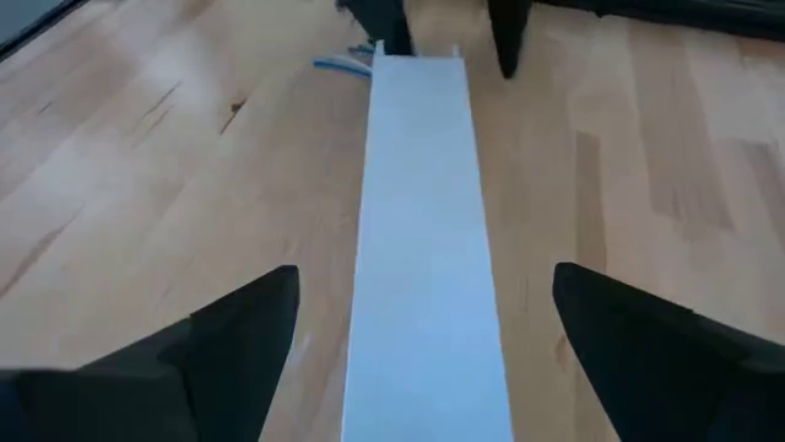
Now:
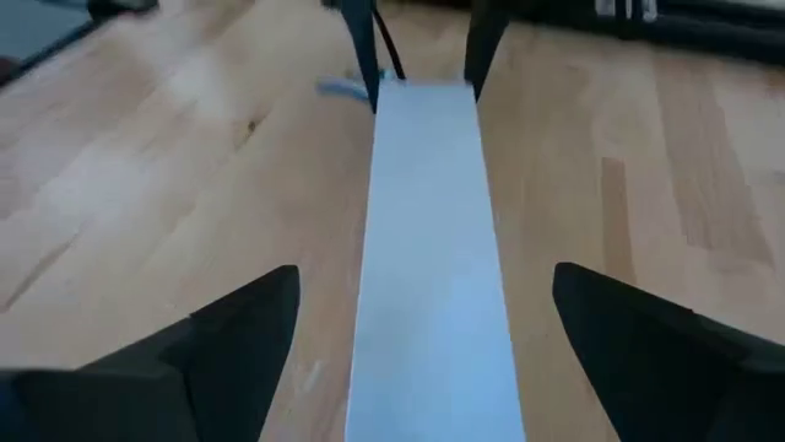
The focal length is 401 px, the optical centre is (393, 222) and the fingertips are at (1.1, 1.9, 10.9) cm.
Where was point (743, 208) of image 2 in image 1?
[710, 177]
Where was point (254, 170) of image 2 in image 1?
[240, 152]
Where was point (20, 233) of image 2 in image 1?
[14, 219]
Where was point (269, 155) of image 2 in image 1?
[254, 136]
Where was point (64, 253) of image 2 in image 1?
[56, 239]
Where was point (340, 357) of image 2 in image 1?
[330, 332]
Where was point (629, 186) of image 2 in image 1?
[603, 159]
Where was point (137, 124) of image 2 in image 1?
[120, 108]
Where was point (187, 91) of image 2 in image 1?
[169, 72]
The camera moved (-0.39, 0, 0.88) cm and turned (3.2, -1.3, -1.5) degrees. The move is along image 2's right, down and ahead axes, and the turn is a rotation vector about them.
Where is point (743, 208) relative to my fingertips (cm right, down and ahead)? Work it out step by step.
Match in image 1: (710, 177)
Lens distortion: small
Without the rotation = (710, 177) rotated by (-3.2, 1.3, 1.5) degrees = (724, 207)
Parallax in x = 724 − 743 = -19 px
Pixels from centre = 724 − 393 = 331 px
Depth = (focal length × move right − pixels from centre × move ahead) ÷ parallax = (401 × (-0.39) − 331 × 0.88) ÷ (-19) = (-156.39 − 291.28) ÷ (-19) = -447.67 ÷ (-19) = 23.6 cm
Right of the camera ≈ 20.9 cm
Down from the camera ≈ -0.9 cm
Offset = (right, down, depth) − fingertips = (20.9, -0.9, 23.6) − (1.1, 1.9, 10.9) = (19.8, -2.8, 12.7) cm
Would closing now pinch that exact spot? no
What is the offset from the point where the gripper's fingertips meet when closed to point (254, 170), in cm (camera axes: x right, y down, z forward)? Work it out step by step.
Match in image 1: (240, 152)
Lens distortion: small
Without the rotation = (240, 152) rotated by (-3.2, 1.3, 1.5) degrees = (253, 172)
Parallax in y = 172 − 170 = 2 px, too small to triangulate
Depth ≈ 23.9 cm
Right of the camera = (x − centre x) × depth ÷ focal length = (254 − 393) × 23.9 ÷ 401 = -8.3 cm
Down from the camera = (y − centre y) × depth ÷ focal length = (170 − 222) × 23.9 ÷ 401 = -3.1 cm
Offset = (right, down, depth) − fingertips = (-8.3, -3.1, 23.9) − (1.1, 1.9, 10.9) = (-9.4, -5.0, 13.0) cm
Would closing now pinch that exact spot? no
